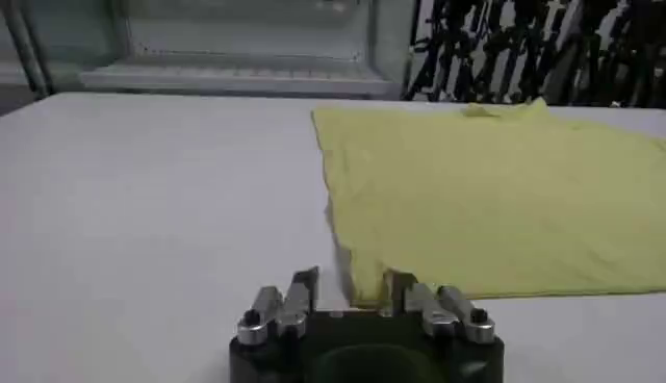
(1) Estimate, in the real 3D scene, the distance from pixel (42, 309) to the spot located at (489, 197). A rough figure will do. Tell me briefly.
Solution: 0.36 m or so.
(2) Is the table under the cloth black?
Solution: No, the table is white.
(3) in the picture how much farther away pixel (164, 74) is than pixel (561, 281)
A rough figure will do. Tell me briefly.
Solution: Roughly 0.76 m farther from the camera.
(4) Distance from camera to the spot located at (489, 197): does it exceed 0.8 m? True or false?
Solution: False
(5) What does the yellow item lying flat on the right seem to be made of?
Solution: It seems to be made of soft fabric.
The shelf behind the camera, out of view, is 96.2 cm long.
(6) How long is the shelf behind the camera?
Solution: 96.2 cm
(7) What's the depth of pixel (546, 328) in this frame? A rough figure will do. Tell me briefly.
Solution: Looks like 0.21 m.
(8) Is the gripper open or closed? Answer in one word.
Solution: Open
